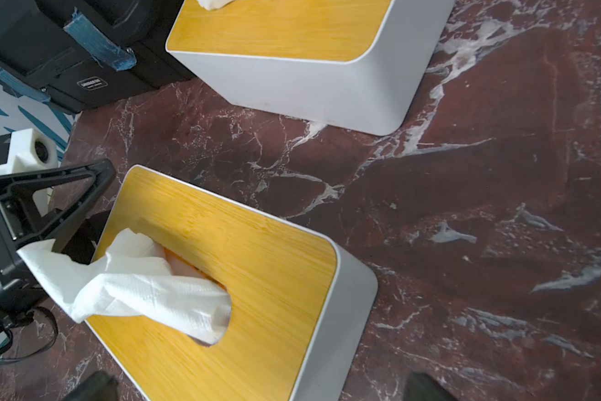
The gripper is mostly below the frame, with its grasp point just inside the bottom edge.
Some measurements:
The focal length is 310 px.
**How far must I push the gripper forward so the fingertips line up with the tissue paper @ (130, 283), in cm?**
Something like 6.8 centimetres.

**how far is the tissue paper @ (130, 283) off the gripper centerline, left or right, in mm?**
68 millimetres to the left, more or less.

